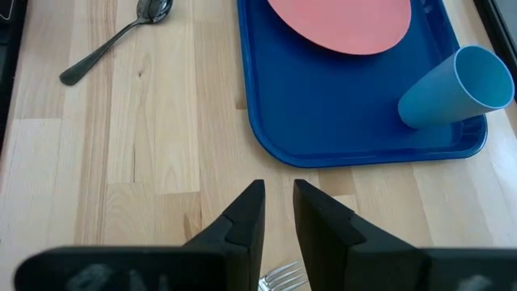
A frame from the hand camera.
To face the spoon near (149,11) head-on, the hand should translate 6 inches left and 4 inches up.
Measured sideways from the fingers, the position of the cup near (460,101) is 8 inches right.
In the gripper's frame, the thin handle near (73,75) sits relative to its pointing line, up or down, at 1 inch up.
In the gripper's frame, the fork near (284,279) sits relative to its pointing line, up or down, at 7 inches down.
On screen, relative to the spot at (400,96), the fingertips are lower.
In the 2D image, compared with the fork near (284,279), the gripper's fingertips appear higher.
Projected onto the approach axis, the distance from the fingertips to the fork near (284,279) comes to 5 inches.
